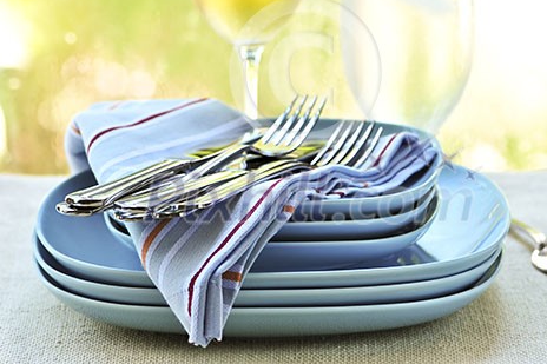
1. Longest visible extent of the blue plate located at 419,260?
approximately 10.2 in
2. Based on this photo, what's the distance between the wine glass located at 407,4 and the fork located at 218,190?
approximately 11.3 in
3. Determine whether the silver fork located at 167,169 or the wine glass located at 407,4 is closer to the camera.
the silver fork
